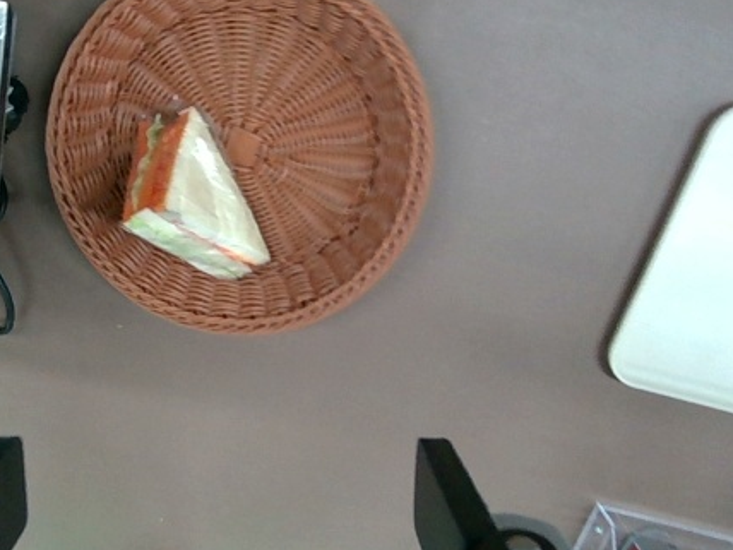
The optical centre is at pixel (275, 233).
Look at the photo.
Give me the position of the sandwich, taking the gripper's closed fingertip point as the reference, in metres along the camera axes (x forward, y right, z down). (0.298, -0.047, -0.080)
